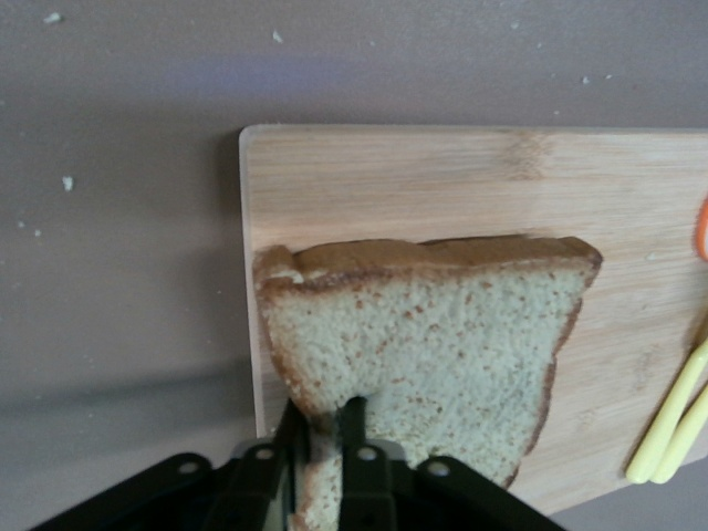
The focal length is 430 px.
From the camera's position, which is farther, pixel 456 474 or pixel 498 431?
pixel 498 431

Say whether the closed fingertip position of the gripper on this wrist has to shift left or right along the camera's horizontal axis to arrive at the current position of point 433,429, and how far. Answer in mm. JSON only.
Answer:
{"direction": "right", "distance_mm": 39}

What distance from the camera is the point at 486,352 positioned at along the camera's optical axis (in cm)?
15.1

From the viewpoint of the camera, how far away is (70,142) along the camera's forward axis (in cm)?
11.4

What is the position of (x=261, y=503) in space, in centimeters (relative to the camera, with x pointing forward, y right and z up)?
(9.2, -2.1, -5.1)

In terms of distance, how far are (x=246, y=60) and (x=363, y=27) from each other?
36 mm

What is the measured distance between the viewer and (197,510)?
105mm

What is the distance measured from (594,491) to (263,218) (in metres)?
0.285

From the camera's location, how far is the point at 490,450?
6.83 inches

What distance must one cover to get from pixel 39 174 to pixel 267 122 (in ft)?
0.208

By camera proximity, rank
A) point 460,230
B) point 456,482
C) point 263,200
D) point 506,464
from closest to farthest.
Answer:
1. point 456,482
2. point 263,200
3. point 460,230
4. point 506,464

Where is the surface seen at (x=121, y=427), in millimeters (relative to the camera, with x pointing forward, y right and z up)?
(155, -86, -59)

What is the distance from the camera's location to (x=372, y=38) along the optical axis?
12.9 centimetres

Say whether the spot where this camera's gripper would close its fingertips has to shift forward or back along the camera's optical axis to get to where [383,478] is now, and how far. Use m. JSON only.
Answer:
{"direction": "back", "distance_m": 0.057}

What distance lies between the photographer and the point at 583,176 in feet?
0.526

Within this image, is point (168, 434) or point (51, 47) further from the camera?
point (168, 434)

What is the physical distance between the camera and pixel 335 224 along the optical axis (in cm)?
13.5

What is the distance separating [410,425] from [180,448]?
0.091m

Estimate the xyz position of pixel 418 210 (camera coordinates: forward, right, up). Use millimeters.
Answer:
(143, 21, 19)

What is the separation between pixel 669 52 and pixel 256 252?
177mm

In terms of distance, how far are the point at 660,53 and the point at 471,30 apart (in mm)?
87

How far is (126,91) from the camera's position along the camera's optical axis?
0.372 feet

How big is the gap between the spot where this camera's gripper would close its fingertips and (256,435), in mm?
36

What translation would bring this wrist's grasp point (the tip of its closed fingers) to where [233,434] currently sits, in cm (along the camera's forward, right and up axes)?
(1.0, -3.9, -0.8)

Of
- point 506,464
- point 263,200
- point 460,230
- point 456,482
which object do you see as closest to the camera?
point 456,482

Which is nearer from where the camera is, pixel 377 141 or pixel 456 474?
pixel 456 474

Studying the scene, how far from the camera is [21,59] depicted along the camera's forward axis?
0.341ft
